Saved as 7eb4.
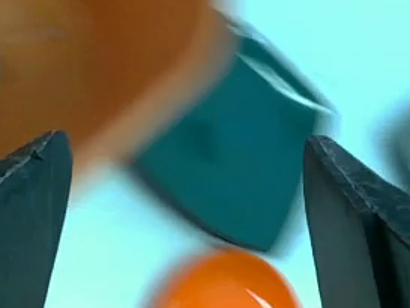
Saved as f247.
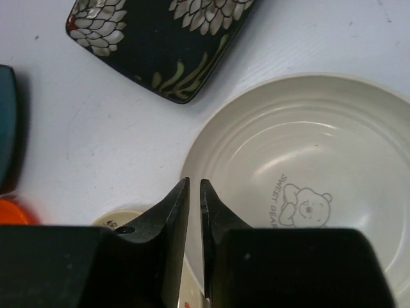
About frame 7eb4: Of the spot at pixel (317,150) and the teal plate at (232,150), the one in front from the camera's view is the spot at pixel (317,150).
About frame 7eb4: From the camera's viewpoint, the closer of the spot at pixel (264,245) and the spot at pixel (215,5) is the spot at pixel (215,5).
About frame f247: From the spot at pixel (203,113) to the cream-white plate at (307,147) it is 9.7 cm.
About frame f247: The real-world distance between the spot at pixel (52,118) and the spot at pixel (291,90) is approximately 28.7 cm.
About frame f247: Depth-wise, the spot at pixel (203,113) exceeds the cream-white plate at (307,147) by 3.9 cm.
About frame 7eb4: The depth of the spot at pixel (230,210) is 49.6 cm.
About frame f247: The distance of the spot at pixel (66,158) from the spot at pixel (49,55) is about 14.3 cm.
